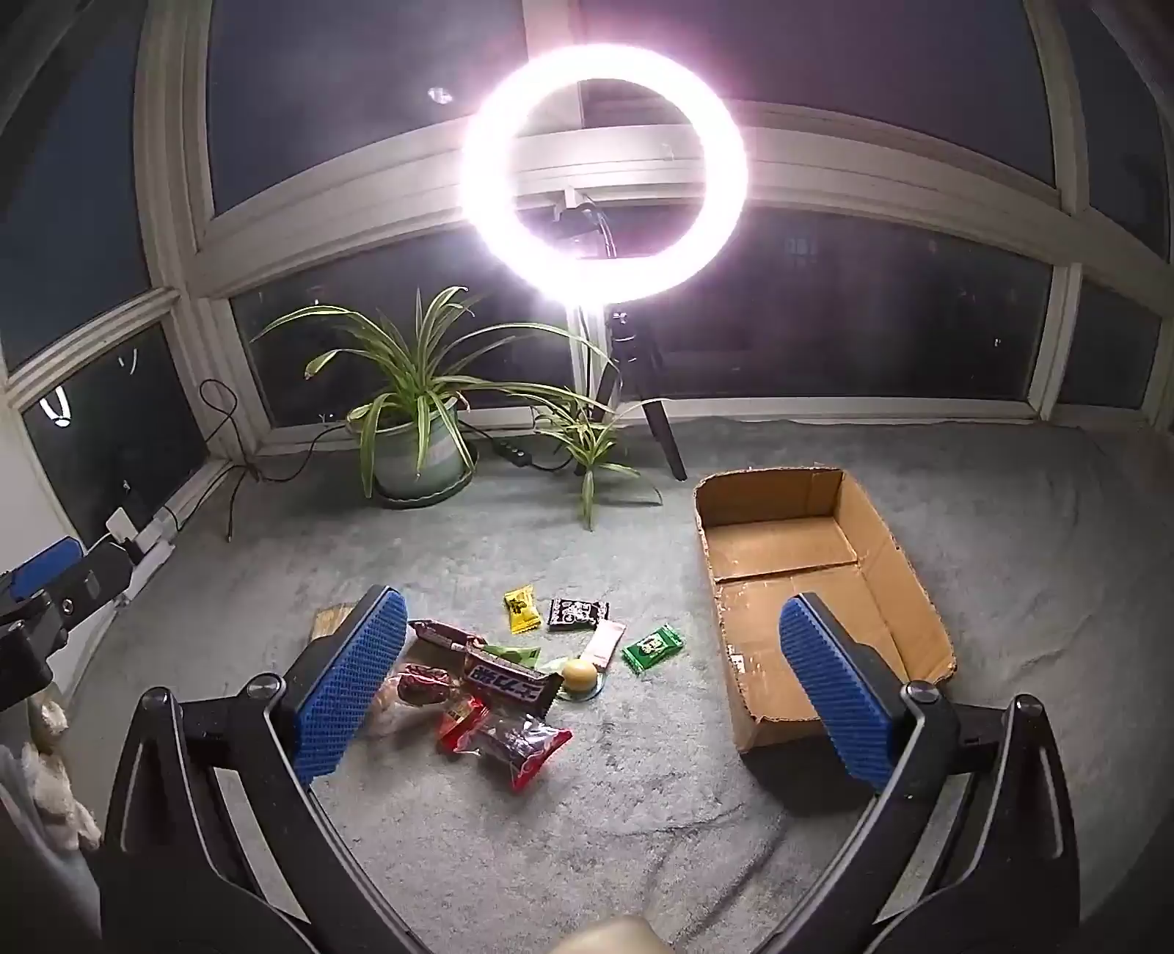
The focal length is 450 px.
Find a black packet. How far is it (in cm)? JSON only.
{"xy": [578, 613], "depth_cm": 38.2}
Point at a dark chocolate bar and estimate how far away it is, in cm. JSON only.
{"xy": [507, 683], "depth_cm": 30.0}
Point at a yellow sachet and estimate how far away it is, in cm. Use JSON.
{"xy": [522, 611], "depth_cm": 39.0}
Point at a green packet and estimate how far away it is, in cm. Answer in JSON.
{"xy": [651, 648], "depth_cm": 34.9}
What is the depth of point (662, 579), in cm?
41.5
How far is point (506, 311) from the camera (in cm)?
61.3
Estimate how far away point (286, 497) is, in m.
0.595
